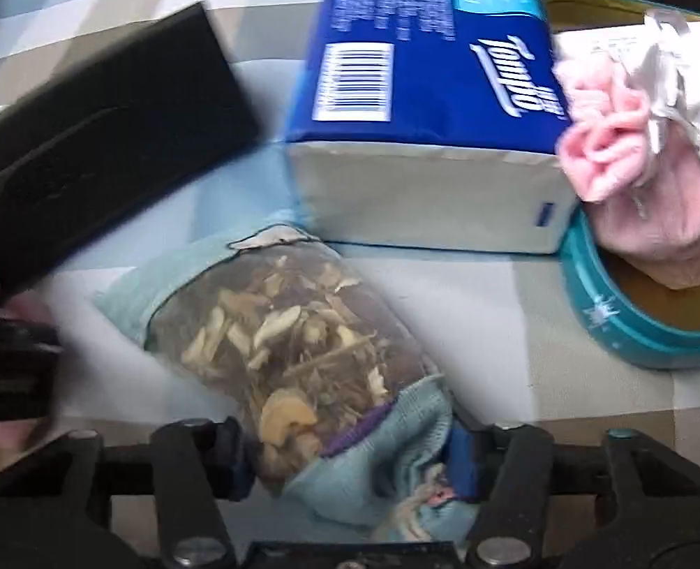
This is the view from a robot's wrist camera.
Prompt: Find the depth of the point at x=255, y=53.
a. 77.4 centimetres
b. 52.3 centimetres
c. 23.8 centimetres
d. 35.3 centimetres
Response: c

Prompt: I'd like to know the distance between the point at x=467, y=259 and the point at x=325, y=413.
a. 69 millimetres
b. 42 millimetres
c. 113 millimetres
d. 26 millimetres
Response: c

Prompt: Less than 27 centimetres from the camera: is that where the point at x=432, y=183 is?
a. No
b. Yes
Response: b

